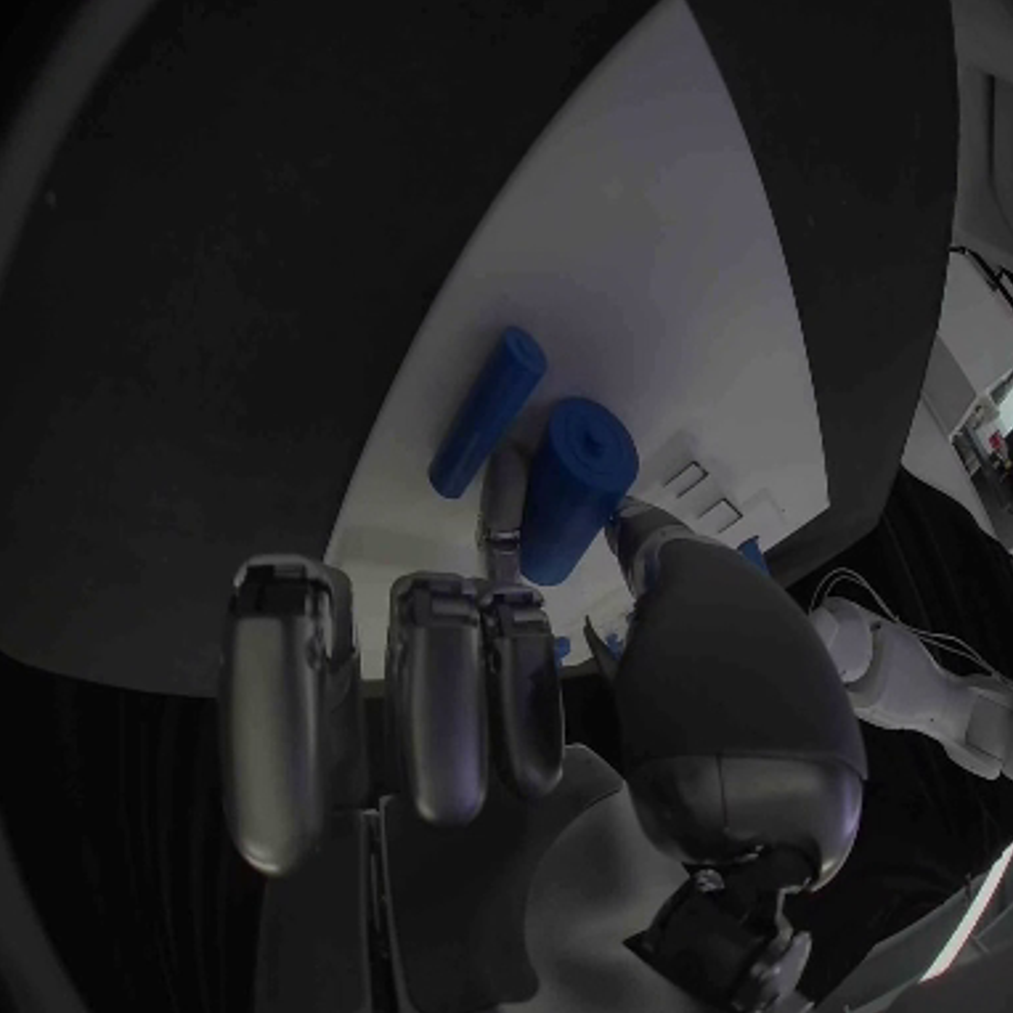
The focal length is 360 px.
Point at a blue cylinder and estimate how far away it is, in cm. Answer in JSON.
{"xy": [515, 364], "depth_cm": 9.0}
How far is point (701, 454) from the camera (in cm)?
17.3
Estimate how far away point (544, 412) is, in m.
0.122
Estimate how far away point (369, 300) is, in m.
0.078
